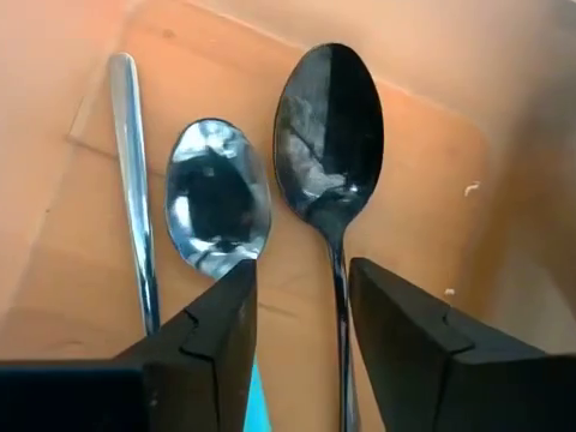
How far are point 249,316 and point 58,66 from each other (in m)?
0.123

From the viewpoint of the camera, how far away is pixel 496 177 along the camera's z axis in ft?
0.569

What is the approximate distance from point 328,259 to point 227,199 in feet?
0.159

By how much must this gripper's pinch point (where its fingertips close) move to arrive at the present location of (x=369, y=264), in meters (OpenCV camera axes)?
(0.015, -0.005, -0.004)

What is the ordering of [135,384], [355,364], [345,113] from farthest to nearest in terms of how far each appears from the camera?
[355,364] → [345,113] → [135,384]

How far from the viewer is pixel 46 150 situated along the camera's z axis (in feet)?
0.460

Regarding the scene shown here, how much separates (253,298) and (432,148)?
0.116 meters

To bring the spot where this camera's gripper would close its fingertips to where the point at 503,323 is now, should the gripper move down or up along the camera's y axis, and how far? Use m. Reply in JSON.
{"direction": "down", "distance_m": 0.024}

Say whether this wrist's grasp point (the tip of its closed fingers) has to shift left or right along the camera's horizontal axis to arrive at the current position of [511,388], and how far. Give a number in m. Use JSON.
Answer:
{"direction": "right", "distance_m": 0.022}

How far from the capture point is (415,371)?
7.6cm

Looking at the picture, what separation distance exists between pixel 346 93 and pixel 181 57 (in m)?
0.066

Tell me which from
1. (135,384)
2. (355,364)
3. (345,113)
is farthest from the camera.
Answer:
(355,364)

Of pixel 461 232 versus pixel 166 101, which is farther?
pixel 461 232

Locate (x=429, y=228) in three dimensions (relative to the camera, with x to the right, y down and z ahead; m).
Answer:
(0.059, 0.005, 0.166)

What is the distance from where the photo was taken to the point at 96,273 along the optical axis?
0.467ft

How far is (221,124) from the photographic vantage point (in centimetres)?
13.8

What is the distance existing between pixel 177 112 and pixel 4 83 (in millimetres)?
63

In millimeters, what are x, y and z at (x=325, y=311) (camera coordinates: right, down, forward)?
(15, 38, 157)

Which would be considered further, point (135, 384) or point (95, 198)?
point (95, 198)

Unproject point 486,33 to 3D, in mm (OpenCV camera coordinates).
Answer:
(89, -82, 176)

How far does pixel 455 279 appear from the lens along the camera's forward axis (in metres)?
0.169

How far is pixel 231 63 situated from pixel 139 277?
0.296 feet

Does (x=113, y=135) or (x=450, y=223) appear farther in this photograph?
(x=450, y=223)

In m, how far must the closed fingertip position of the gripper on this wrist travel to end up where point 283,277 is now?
0.046

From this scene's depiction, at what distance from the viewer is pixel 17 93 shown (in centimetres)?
13.9

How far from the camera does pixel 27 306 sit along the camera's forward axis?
137 mm

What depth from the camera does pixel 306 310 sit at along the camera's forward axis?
15.5 cm
